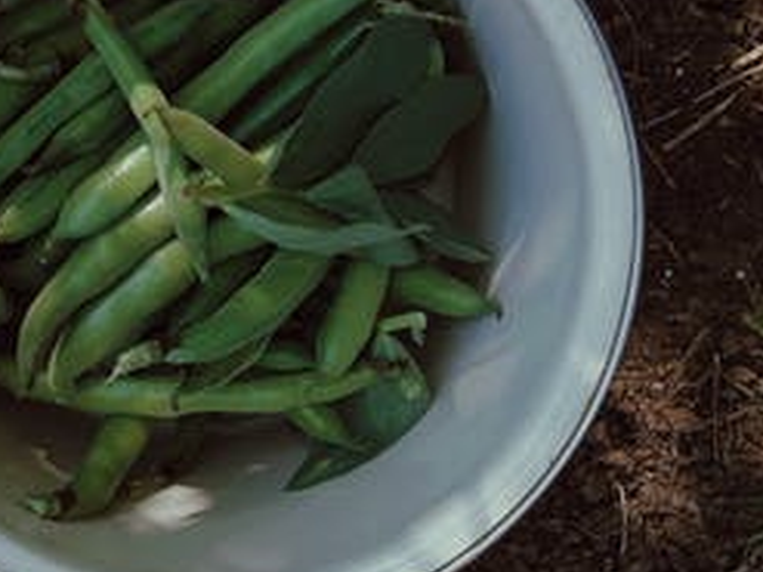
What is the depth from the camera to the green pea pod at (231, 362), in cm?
49.7
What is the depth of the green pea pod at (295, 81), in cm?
49.9
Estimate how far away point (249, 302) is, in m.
0.486
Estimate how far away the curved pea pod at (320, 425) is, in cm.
50.8
